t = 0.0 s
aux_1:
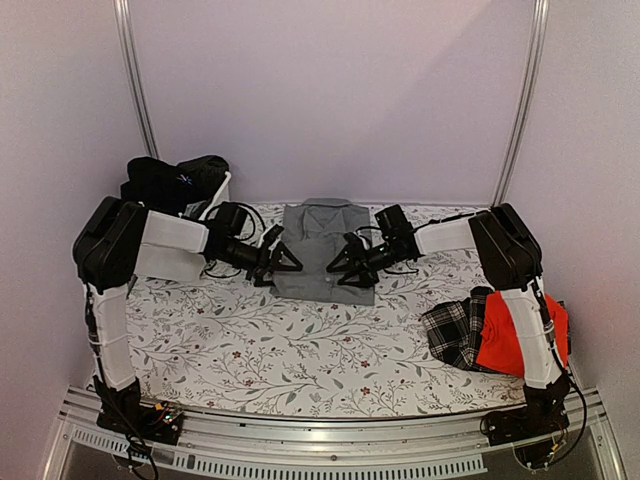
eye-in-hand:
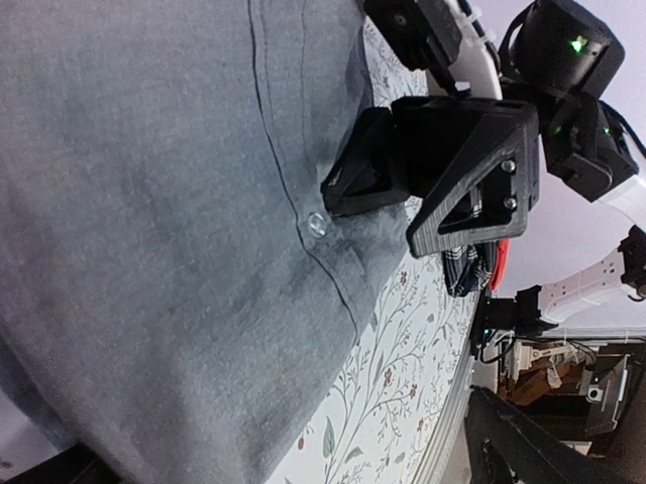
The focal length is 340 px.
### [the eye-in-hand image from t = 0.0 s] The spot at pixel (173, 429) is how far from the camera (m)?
It's 0.088m away.

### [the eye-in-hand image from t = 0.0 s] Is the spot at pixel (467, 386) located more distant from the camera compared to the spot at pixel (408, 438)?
yep

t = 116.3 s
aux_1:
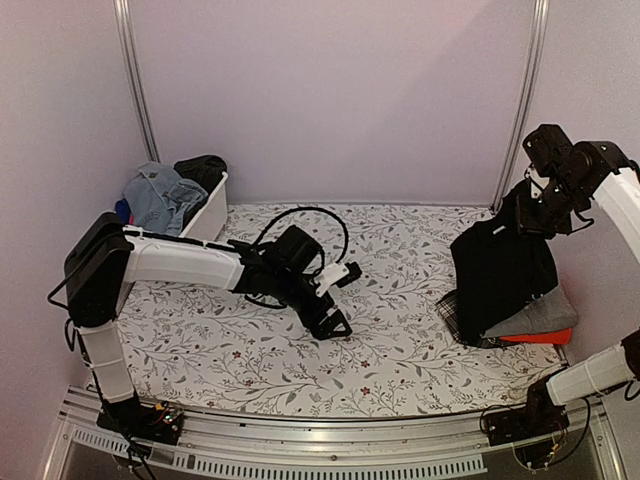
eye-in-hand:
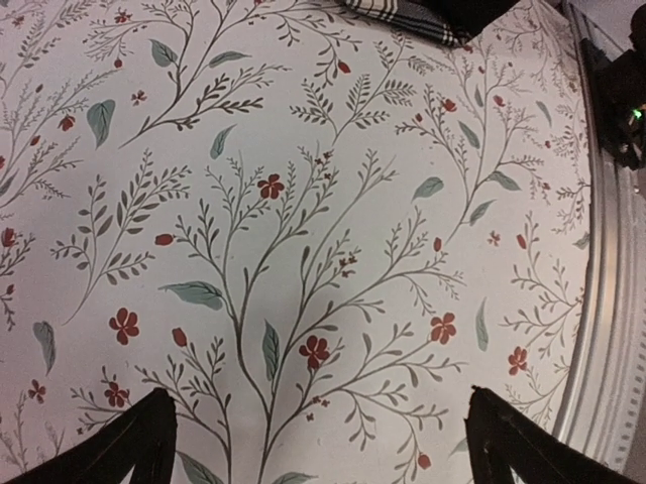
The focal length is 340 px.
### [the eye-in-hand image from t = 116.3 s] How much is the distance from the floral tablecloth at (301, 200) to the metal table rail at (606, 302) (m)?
Straight line: 0.260m.

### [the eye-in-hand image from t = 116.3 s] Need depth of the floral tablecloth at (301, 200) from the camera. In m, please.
Its depth is about 0.182m.

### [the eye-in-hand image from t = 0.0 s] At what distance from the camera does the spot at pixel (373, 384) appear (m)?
Looks like 0.249m.

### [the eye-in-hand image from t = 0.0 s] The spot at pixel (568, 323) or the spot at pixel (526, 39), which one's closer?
The spot at pixel (526, 39), it seems.

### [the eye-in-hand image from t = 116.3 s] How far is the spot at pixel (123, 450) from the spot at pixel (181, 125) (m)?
Approximately 0.167m.

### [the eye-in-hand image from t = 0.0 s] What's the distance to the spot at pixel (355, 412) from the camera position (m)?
It's roughly 0.225m from the lens.

